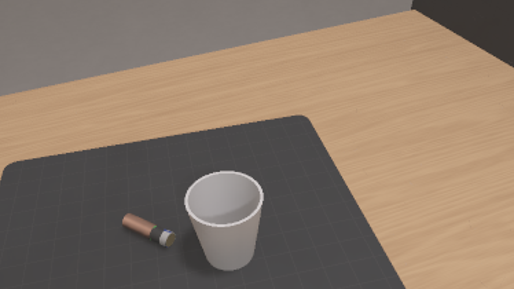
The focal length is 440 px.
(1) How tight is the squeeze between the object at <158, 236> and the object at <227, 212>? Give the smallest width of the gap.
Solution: 3.6 cm.
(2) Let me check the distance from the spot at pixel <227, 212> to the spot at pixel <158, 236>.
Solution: 8.2 cm.
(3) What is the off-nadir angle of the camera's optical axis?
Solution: 52°.
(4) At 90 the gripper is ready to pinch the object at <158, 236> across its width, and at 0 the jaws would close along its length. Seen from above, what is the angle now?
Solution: 31°.
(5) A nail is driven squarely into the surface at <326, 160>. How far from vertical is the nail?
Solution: 2°.
